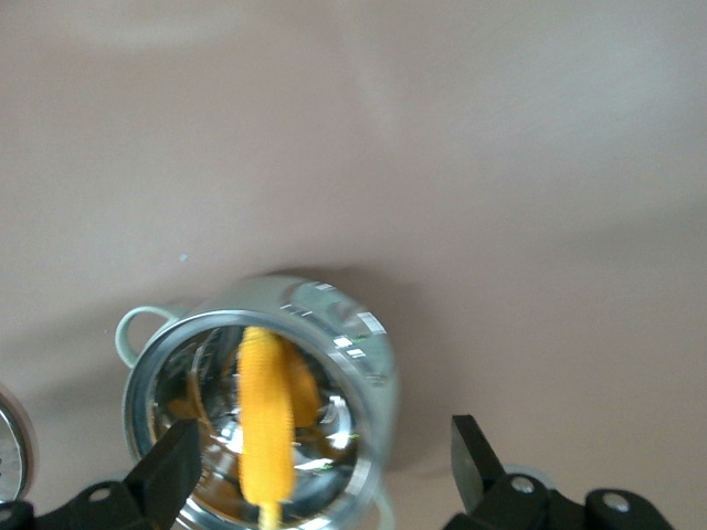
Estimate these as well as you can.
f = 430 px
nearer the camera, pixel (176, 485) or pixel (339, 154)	Pixel (176, 485).
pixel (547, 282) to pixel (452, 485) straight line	263 millimetres.
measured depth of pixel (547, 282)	435 millimetres.
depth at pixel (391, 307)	467 millimetres.
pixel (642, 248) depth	413 millimetres.
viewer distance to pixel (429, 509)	511 millimetres.
